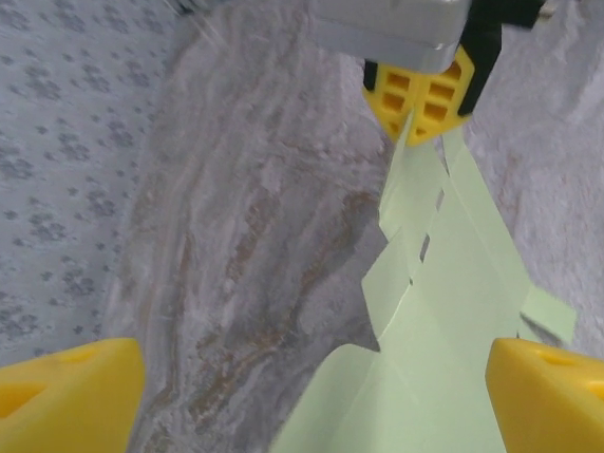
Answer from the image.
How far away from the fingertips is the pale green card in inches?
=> approximately 5.9 in
